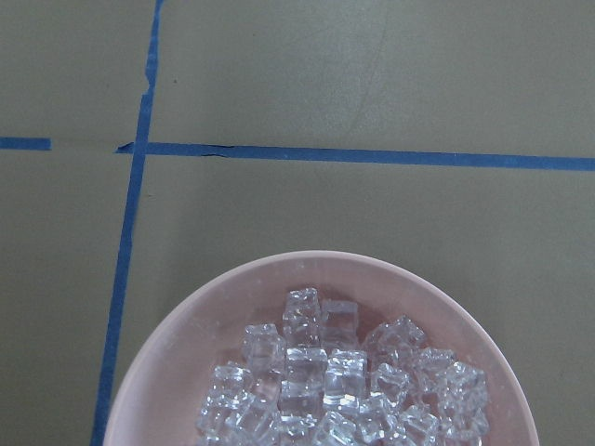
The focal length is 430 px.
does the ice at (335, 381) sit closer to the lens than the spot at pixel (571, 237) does Yes
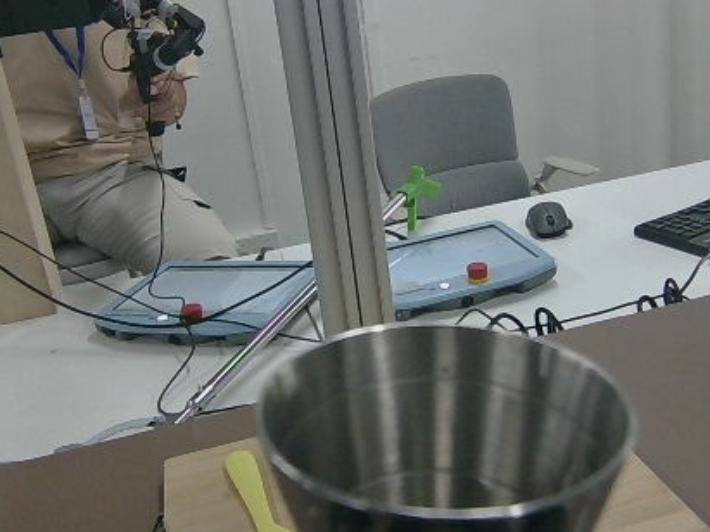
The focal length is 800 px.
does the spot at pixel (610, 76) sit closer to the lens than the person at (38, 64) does No
